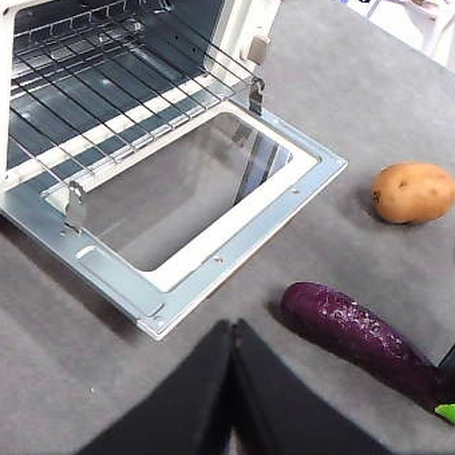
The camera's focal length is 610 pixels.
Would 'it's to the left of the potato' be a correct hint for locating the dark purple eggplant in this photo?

Yes

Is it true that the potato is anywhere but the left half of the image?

Yes

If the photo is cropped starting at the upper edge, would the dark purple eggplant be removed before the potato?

No

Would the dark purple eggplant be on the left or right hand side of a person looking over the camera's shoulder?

Right

